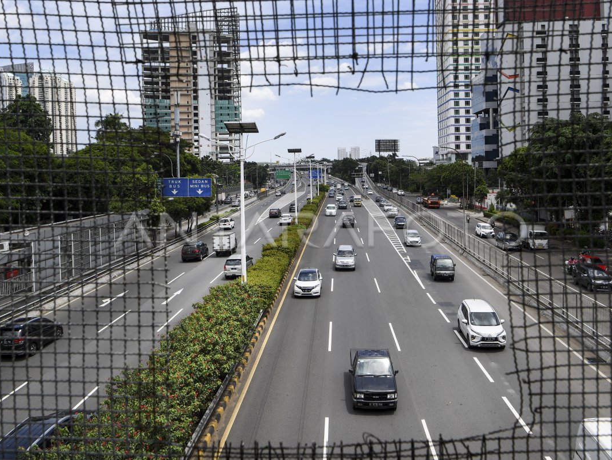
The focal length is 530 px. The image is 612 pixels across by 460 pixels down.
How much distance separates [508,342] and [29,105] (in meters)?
13.3

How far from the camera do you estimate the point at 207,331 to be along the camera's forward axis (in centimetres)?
1052

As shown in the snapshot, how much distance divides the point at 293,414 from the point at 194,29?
7998 millimetres

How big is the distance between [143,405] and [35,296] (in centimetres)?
233

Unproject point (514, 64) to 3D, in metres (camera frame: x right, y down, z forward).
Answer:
(1.76, -1.39, 4.45)

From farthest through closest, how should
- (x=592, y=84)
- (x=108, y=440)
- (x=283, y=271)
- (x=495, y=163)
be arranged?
(x=495, y=163), (x=283, y=271), (x=592, y=84), (x=108, y=440)

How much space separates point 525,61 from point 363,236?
31.8 m

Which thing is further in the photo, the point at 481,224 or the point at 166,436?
the point at 481,224

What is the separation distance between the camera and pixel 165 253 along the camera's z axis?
3933 mm

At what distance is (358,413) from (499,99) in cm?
807

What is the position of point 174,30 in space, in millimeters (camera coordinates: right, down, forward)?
(-976, -1482, 3996)

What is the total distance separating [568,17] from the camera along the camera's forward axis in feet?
14.0

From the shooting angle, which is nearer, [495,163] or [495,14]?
[495,14]

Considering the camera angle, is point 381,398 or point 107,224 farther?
point 381,398

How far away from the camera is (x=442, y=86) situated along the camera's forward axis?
3844 mm

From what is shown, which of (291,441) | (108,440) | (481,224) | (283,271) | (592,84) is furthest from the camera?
(481,224)

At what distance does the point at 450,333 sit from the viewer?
51.3ft

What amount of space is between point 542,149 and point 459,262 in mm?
23145

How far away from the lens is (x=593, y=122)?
3878mm

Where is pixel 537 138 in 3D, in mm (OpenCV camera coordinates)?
(1656, -653, 3762)

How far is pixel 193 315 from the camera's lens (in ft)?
39.5

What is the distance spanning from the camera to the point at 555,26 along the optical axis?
5.31 meters

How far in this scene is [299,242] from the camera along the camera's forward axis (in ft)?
99.1
